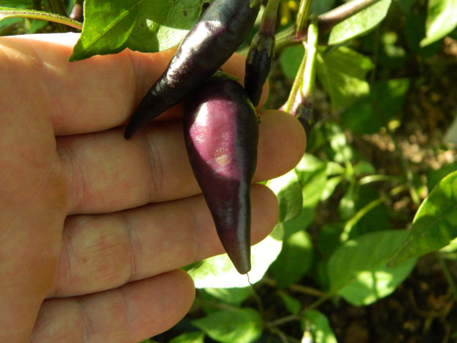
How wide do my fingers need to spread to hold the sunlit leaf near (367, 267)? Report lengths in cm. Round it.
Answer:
roughly 3 centimeters
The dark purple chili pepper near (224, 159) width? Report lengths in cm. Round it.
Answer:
roughly 2 centimeters
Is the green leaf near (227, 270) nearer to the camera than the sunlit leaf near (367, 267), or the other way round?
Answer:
the green leaf
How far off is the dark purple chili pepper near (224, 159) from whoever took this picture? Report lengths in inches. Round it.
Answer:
roughly 10 inches
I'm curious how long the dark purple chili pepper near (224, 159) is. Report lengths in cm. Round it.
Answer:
roughly 6 centimeters
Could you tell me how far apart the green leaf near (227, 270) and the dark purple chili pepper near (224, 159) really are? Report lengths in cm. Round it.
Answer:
roughly 7 centimeters
